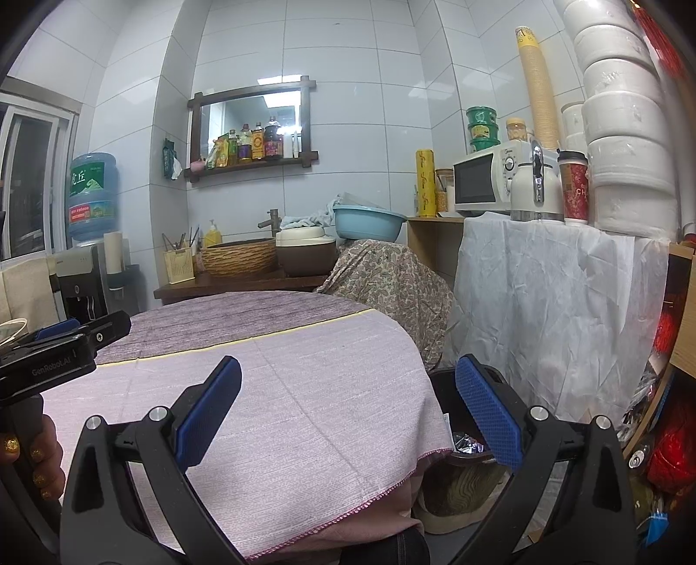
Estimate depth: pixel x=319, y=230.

1.047 meters

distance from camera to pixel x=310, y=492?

0.178 meters

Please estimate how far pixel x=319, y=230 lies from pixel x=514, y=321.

0.773 meters

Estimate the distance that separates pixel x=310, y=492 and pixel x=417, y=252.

1.475 meters

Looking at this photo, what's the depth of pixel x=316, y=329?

0.532 meters

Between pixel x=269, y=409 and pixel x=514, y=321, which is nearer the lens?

pixel x=269, y=409

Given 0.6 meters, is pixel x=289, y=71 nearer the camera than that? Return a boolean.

false

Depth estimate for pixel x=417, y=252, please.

1.542 meters

